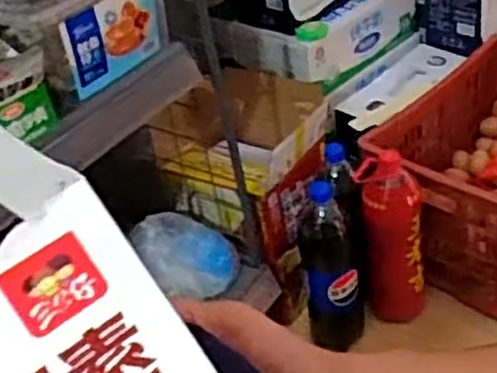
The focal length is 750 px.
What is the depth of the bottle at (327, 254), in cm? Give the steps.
Endpoints: (317, 178), (342, 351)
Physical size ≈ 26.2 cm
Size in the image = √((342 − 317)² + (351 − 178)²) = 175 px
Depth = focal length × physical size / size in the image = 750 × 26.2 / 175 = 112.3 cm
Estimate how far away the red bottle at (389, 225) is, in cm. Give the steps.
Endpoints: (383, 149), (404, 323)
Physical size ≈ 27.4 cm
Size in the image = √((404 − 383)² + (323 − 149)²) = 175 px
Depth = focal length × physical size / size in the image = 750 × 27.4 / 175 = 117.4 cm
